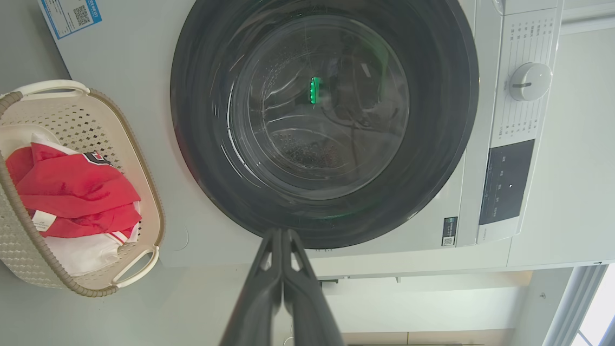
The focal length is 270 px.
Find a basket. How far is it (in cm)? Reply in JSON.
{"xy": [73, 117], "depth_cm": 40.4}
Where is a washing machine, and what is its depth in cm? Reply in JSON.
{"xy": [335, 117], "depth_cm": 44.6}
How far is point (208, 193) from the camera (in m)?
0.468
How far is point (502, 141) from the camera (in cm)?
36.9
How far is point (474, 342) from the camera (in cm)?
298.1
